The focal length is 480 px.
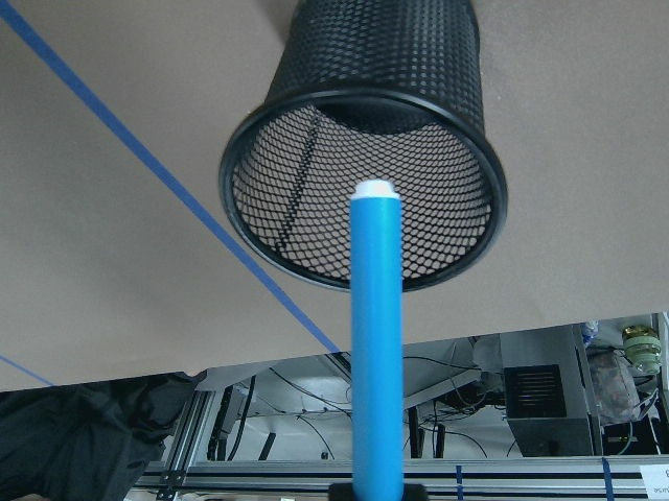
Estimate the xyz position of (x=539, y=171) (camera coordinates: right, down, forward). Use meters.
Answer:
(0.106, -0.040, 0.249)

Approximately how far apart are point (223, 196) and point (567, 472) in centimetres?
88.3

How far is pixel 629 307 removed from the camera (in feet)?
1.061

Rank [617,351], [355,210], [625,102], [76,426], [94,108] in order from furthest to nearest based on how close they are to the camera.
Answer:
[617,351] → [76,426] → [94,108] → [625,102] → [355,210]

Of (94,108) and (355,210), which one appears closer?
(355,210)

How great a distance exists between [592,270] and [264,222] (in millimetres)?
225

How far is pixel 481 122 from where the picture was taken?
0.492ft

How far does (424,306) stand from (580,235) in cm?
12.0

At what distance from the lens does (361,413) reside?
0.121 metres

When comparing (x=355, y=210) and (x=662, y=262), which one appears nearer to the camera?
(x=355, y=210)

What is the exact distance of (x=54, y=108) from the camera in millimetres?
261

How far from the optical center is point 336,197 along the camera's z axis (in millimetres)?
211

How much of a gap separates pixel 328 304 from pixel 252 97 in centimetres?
18.3

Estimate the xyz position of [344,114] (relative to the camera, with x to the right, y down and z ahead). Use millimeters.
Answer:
(5, -66, 236)

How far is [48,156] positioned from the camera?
292 mm

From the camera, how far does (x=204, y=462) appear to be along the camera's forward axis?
1.220m

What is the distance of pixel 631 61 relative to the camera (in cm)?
19.9

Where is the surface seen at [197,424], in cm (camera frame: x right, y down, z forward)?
(-36.7, 46.9, 128.4)

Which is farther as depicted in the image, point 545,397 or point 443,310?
point 545,397

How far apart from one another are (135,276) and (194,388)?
0.942 metres

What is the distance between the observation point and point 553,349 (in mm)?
1388

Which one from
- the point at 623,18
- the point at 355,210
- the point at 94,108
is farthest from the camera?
the point at 94,108

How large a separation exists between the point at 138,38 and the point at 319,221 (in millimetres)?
123
